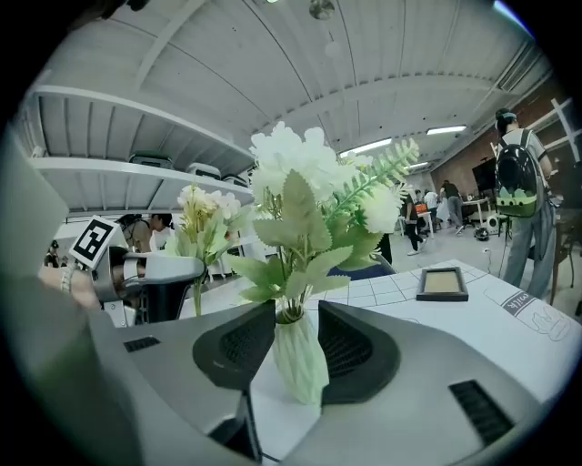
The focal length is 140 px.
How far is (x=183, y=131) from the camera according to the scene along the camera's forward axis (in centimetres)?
68.4

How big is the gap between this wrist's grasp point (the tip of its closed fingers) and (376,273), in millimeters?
562

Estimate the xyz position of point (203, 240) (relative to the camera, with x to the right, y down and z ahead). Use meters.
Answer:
(-0.133, 0.012, 0.182)

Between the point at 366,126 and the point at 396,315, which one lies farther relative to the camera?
the point at 366,126

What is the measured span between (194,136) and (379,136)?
3.733 m

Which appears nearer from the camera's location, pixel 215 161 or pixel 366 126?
pixel 215 161

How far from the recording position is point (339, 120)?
208.8cm

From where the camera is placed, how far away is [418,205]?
9.278 ft

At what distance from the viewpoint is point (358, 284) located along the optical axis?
1.352 feet

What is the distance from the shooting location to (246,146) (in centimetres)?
206.8

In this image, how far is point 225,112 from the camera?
148.3 centimetres

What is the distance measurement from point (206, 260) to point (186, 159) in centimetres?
137.8

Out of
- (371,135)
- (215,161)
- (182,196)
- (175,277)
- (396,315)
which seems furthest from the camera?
(371,135)

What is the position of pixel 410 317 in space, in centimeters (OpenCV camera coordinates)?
(21.6, 15.6, 18.2)

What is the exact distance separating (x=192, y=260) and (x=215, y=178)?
113.3 cm

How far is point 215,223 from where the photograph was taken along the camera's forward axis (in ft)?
0.663

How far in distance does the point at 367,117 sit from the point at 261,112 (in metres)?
1.995

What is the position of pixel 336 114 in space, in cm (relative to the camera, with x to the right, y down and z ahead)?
(77.0, -209.2, 191.7)

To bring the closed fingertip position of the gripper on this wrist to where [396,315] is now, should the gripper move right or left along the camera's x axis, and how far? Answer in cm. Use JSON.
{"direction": "right", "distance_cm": 20.8}

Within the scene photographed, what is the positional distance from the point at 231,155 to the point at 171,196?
2.244 feet

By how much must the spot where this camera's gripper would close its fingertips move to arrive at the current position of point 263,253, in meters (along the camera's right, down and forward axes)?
(-0.388, 0.222, 1.659)

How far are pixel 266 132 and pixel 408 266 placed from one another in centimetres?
346.4

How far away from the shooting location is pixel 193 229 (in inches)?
7.01

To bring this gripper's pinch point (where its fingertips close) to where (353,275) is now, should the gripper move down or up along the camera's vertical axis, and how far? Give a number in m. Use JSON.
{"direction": "down", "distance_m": 0.131}

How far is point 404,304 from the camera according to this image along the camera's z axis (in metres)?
0.224

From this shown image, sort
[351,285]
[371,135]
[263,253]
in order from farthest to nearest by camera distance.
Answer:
[371,135]
[263,253]
[351,285]

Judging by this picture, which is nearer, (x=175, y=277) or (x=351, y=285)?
(x=175, y=277)
